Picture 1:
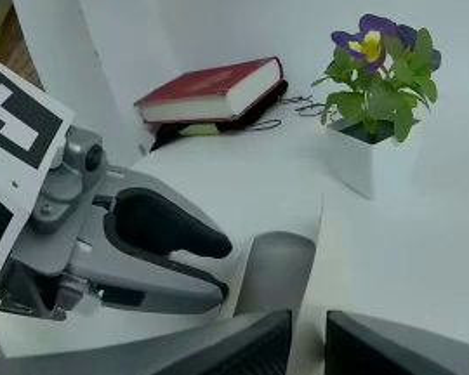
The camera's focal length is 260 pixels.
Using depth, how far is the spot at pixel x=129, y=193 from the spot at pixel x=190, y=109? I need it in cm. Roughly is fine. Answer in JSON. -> {"result_cm": 30}
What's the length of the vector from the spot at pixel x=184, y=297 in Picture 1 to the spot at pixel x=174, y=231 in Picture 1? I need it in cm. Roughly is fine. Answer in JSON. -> {"result_cm": 7}
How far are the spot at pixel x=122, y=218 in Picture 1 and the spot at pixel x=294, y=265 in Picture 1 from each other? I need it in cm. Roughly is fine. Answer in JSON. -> {"result_cm": 13}
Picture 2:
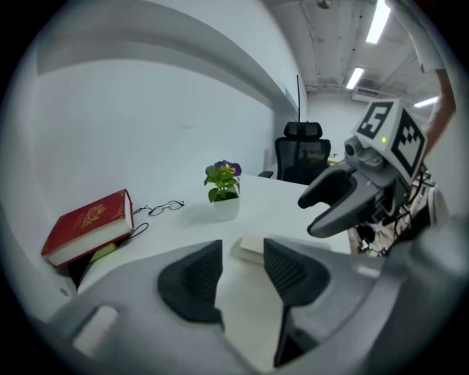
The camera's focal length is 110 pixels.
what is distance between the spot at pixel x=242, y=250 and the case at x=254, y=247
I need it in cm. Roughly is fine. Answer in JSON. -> {"result_cm": 2}
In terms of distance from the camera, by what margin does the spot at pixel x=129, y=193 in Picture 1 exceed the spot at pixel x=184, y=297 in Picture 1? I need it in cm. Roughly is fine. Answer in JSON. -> {"result_cm": 4}
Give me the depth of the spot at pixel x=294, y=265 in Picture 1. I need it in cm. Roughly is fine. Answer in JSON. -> {"result_cm": 17}
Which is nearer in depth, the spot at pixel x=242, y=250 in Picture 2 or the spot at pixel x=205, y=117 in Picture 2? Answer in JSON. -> {"result": "spot at pixel x=242, y=250 in Picture 2"}
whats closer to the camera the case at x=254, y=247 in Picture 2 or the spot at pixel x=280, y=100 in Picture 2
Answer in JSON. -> {"result": "case at x=254, y=247 in Picture 2"}
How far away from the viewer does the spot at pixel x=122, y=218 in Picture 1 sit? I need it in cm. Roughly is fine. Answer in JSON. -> {"result_cm": 19}
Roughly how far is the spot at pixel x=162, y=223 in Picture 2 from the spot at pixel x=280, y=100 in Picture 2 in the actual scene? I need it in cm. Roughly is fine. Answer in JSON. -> {"result_cm": 153}
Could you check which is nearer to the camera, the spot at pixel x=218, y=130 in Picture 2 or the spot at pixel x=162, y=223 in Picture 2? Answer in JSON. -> {"result": "spot at pixel x=162, y=223 in Picture 2"}
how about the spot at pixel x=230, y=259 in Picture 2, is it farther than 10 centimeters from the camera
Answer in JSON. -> {"result": true}
